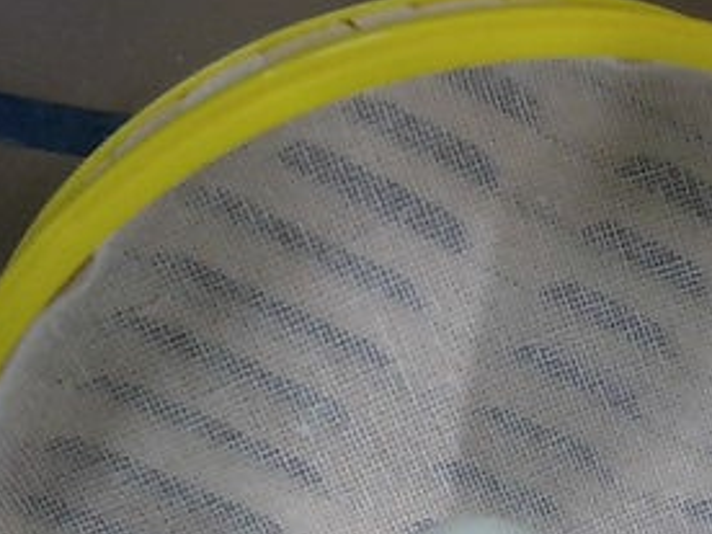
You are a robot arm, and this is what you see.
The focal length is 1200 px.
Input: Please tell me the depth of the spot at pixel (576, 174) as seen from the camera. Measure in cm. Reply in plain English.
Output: From the lens, the spot at pixel (576, 174) is about 22.7 centimeters away.
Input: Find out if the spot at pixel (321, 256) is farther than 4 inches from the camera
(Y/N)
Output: Y
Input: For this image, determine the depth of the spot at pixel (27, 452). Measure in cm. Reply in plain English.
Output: In this image, the depth of the spot at pixel (27, 452) is roughly 21.6 centimeters.
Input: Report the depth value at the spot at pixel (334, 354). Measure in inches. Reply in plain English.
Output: The spot at pixel (334, 354) has a depth from the camera of 9.1 inches.
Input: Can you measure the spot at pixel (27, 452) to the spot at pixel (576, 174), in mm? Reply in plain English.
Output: From the spot at pixel (27, 452) to the spot at pixel (576, 174) it is 113 millimeters.
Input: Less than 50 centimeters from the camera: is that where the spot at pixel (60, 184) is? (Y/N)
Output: Y
